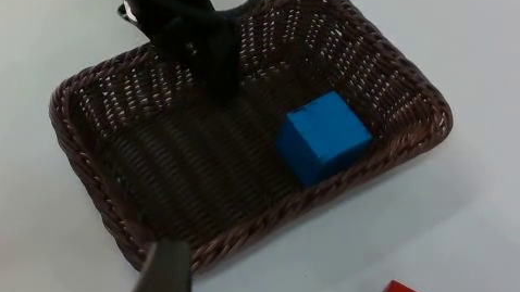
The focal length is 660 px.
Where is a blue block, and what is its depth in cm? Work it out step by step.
Location: (323, 137)
Opposite edges: (283, 159), (359, 118)
Span in the image = sqrt((359 - 283)^2 + (159 - 118)^2) = 86 px
Real span: about 7.2 cm
Distance = focal length * real span / span in the image = 660 * 7.2 / 86 = 55.3 cm
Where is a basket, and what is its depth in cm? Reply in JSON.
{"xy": [86, 154], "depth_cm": 49.6}
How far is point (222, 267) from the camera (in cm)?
52.1
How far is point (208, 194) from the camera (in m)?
0.55
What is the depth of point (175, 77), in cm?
58.6
